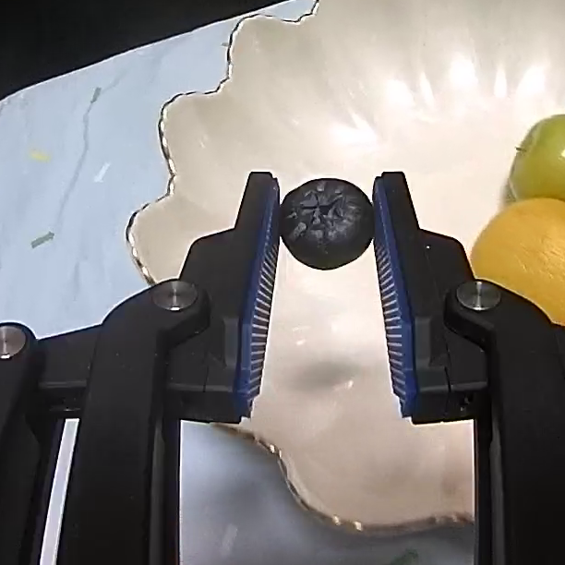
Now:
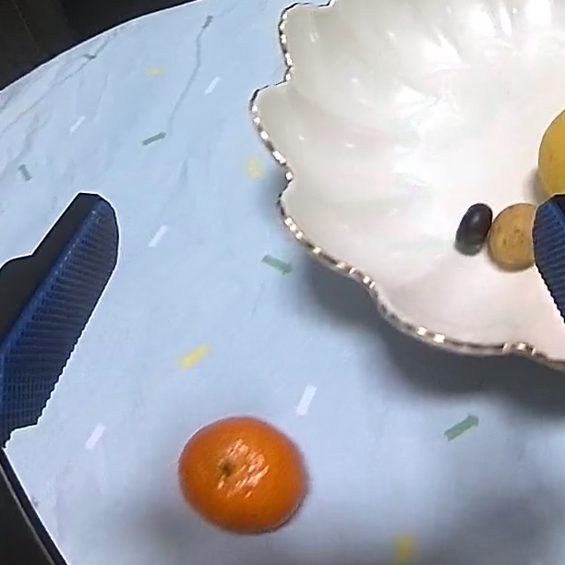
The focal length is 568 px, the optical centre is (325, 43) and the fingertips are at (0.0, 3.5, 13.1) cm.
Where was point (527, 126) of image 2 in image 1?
[455, 217]
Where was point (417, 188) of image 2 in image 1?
[330, 310]
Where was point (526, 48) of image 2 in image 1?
[450, 119]
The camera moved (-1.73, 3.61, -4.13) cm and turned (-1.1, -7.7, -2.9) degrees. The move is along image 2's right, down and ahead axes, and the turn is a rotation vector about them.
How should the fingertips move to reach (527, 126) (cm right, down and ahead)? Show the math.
In image 1: (455, 217)
Lens distortion: significant, but it mostly cancels in the depth
Corrected for the turn = (455, 217) rotated by (1.1, 7.7, 2.9) degrees = (528, 220)
Shift in y = 220 - 126 = 94 px
Pixels from centre = 220 - 43 = 177 px
Depth = (focal length * move down - pixels from centre * move ahead) / shift = (568 * 3.61 - 177 * (-4.13)) / 94 = (2050.48 - (-731.01)) / 94 = 2781.49 / 94 = 29.6 cm
Right of the camera ~ 11.1 cm
Down from the camera ~ 4.5 cm
From the fingertips = (right, down, depth) - fingertips = (11.1, 4.5, 29.6) - (0.0, 3.5, 13.1) = (11.1, 1.0, 16.5) cm
If I closed now, would that point be between the fingertips? no
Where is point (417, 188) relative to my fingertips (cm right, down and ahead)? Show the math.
In image 1: (330, 310)
Lens distortion: too large to triangulate
Depth by eye ~ 26.9 cm
Right of the camera ~ 4.5 cm
Down from the camera ~ 7.1 cm
From the fingertips = (right, down, depth) - fingertips = (4.5, 7.1, 26.9) - (0.0, 3.5, 13.1) = (4.5, 3.6, 13.8) cm
If I closed now, would that point be between the fingertips? no
